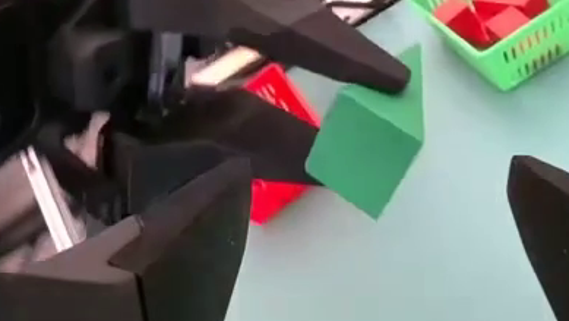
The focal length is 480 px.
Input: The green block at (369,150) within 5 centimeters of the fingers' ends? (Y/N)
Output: Y
